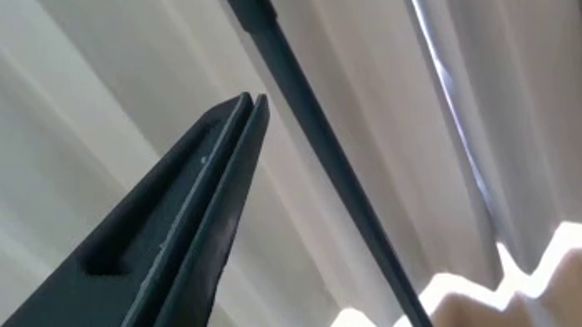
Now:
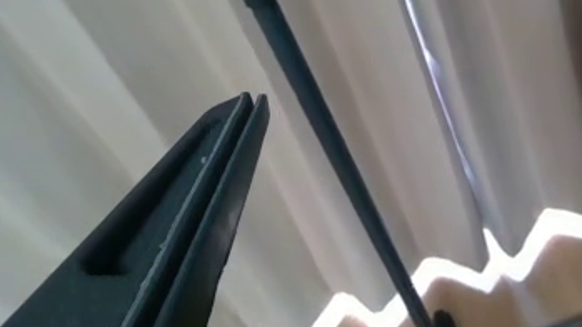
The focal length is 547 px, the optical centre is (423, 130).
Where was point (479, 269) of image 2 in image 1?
[493, 286]
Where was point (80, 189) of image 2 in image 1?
[76, 209]
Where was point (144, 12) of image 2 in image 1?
[137, 26]
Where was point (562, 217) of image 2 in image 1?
[580, 231]
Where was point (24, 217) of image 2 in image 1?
[17, 239]
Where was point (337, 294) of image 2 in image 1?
[344, 309]
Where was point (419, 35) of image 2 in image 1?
[430, 48]
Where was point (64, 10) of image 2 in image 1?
[52, 25]
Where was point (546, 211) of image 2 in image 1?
[563, 224]
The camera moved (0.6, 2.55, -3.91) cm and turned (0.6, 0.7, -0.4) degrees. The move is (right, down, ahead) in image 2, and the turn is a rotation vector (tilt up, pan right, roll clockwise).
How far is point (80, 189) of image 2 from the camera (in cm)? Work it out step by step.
Match in image 1: (76, 209)
Lens distortion: small
Without the rotation = (76, 209) rotated by (-0.6, -0.7, 0.4) degrees = (65, 213)
Parallax in y = 213 - 189 = 24 px
Pixels from centre = 213 - 130 = 83 px
Depth = (focal length * move down - pixels from centre * move ahead) / parallax = (547 * 2.55 - 83 * (-3.91)) / 24 = (1394.85 - (-324.53)) / 24 = 1719.38 / 24 = 71.6 cm
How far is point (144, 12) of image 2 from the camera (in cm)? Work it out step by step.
Match in image 1: (137, 26)
Lens distortion: small
Without the rotation = (137, 26) rotated by (-0.6, -0.7, 0.4) degrees = (130, 29)
Parallax in y = 29 - 12 = 17 px
Pixels from centre = 29 - 130 = -101 px
Depth = (focal length * move down - pixels from centre * move ahead) / parallax = (547 * 2.55 - (-101) * (-3.91)) / 17 = (1394.85 - 394.91) / 17 = 999.94 / 17 = 58.8 cm
